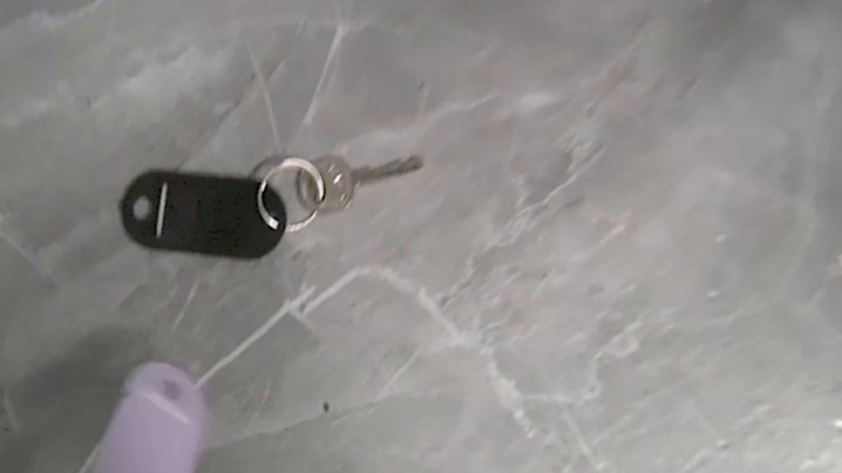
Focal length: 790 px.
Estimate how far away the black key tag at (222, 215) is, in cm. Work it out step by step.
True span ~ 4.9 cm
Edges: (119, 207), (285, 221)
Span in the image = sqrt((285 - 119)**2 + (221 - 207)**2) = 167 px
Depth = focal length * true span / span in the image = 790 * 4.9 / 167 = 23.2 cm
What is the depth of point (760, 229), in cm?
21.1
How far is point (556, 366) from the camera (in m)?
0.21
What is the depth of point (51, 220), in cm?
23.3
